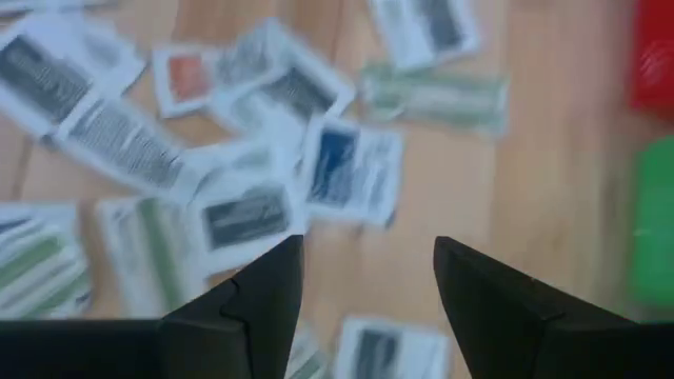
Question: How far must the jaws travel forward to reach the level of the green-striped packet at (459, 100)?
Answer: approximately 0.100 m

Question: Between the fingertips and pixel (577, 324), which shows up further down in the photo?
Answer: pixel (577, 324)

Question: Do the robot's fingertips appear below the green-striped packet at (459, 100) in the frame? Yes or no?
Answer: yes

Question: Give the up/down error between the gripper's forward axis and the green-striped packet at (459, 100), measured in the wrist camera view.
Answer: up 0.037 m

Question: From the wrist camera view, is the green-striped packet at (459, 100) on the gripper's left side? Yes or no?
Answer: no

